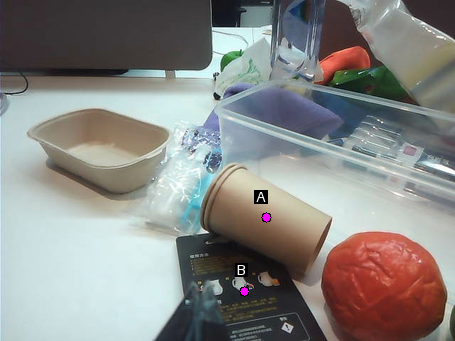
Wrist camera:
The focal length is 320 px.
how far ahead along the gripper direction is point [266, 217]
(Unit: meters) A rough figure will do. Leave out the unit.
0.15
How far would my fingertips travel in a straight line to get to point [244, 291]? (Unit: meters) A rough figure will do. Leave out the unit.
0.17
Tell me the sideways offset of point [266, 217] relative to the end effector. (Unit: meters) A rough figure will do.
0.04 to the right
